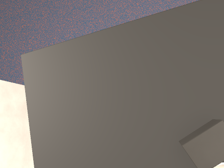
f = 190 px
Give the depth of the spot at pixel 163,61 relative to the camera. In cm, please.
35.7 centimeters.
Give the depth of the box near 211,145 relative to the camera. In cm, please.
26.4 centimeters.
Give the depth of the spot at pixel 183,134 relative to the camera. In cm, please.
32.8 centimeters.
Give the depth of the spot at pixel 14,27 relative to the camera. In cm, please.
152.0 centimeters.
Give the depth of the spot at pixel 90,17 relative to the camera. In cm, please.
136.9 centimeters.
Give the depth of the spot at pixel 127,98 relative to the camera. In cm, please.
36.4 centimeters.
